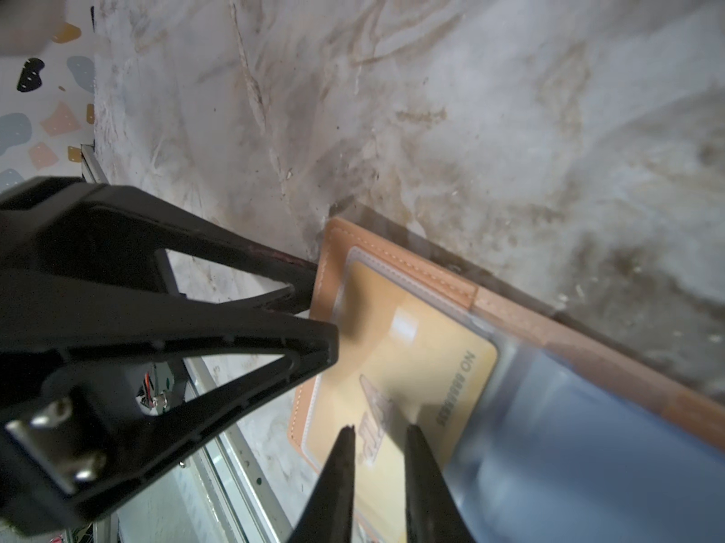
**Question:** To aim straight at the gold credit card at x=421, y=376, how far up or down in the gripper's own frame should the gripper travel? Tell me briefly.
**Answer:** 0.018 meters up relative to the gripper axis.

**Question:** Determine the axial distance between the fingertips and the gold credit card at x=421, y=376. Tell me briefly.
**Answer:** 0.008 meters from the fingertips.

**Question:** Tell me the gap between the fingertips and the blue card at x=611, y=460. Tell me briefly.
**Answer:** 0.060 meters away.

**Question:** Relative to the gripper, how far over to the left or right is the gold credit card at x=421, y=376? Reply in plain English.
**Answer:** Roughly 0.014 meters to the right for the gold credit card at x=421, y=376.

